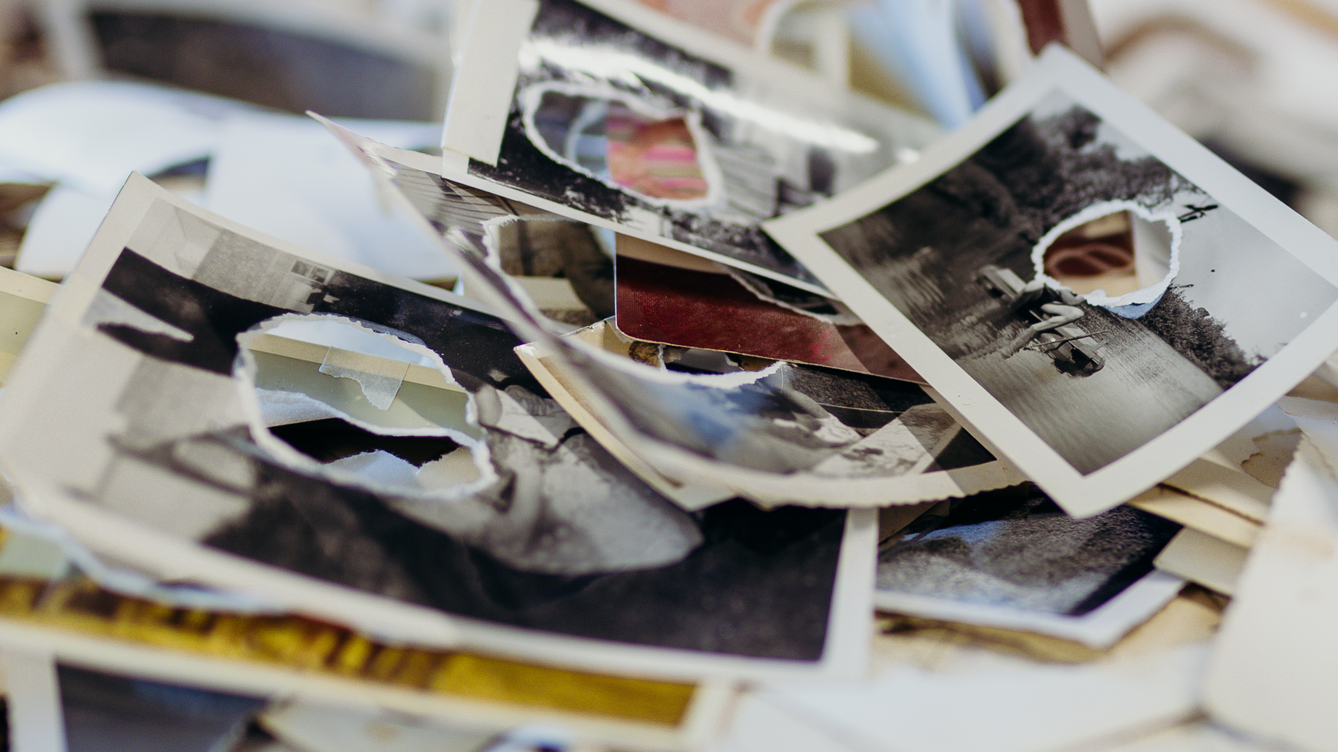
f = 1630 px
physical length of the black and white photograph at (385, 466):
3.9 inches.
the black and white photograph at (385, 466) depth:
7.7 inches.
